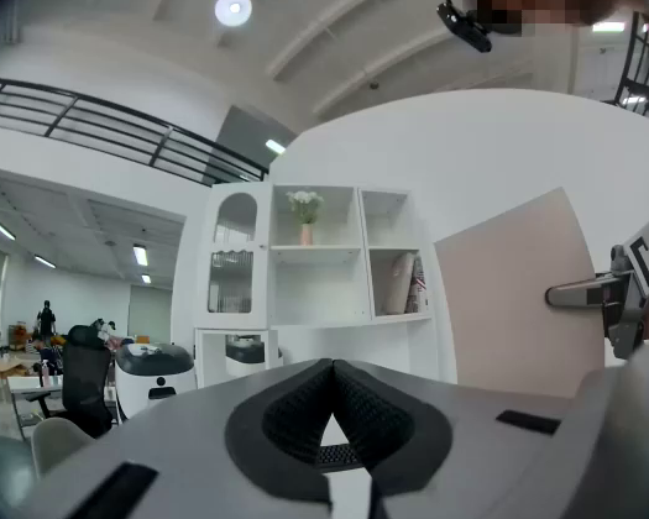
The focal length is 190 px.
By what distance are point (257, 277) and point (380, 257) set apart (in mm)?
559

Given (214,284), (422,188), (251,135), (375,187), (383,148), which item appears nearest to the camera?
(214,284)

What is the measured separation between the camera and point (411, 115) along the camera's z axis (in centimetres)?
122.6

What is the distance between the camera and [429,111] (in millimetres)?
1105

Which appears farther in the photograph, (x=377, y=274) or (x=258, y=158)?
(x=258, y=158)

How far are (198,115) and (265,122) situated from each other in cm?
132.1

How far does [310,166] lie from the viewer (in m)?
1.999

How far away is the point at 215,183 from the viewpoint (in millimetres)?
2251

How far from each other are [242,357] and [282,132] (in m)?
4.086

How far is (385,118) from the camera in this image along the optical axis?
1.430 meters

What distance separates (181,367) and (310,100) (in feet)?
17.938

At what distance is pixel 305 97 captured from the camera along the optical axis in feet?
12.278

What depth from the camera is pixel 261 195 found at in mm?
797

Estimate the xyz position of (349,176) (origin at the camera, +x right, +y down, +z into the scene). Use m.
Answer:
(0.206, -0.708, 1.502)

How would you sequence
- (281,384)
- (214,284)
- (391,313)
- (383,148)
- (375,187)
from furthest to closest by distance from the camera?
1. (383,148)
2. (375,187)
3. (391,313)
4. (214,284)
5. (281,384)

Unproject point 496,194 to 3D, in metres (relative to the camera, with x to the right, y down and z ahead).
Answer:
(0.842, -0.332, 0.698)

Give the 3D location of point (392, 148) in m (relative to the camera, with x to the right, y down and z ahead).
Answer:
(0.510, -0.847, 1.261)

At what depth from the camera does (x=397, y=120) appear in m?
1.314

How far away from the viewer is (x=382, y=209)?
104.4 centimetres

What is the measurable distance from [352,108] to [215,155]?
305.4cm

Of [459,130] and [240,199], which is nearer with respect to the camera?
[240,199]

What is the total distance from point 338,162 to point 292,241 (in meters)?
1.118

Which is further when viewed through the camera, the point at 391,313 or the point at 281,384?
the point at 391,313
